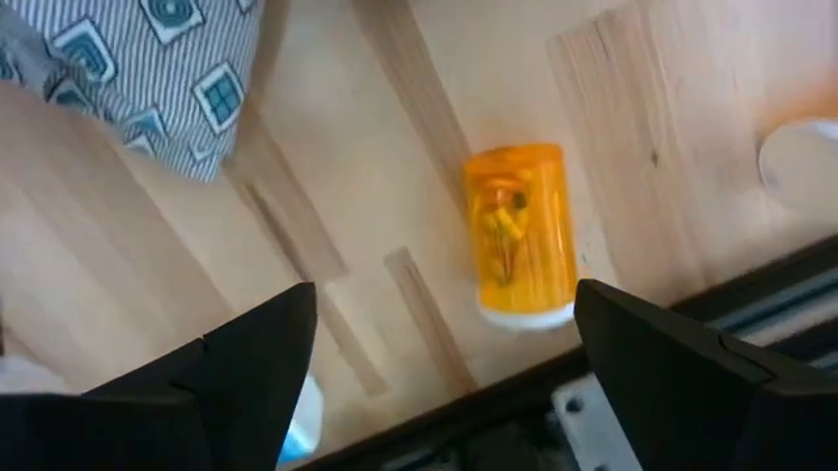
Compared with the white bottle at (301, 444), does the orange pill bottle at (516, 182) have more room between it and the photo's bottom edge?
Answer: yes
If the picture were rotated 90 degrees to the right, would the orange pill bottle at (516, 182) sit above or below the white bottle at (301, 444)?
Answer: below
If y coordinates were measured upward from the bottom edge of the photo, which of the orange pill bottle at (516, 182) or the white bottle at (301, 444) would have the smaller y?
Answer: the white bottle
From the camera's view, a person staring at the white bottle at (301, 444) hears 'look at the orange pill bottle at (516, 182)'. Which way do they turn, right or left?
Answer: right
After a top-bottom mirror of this image, would the blue cloth at (140, 60) sit in the left or right half?
Answer: left
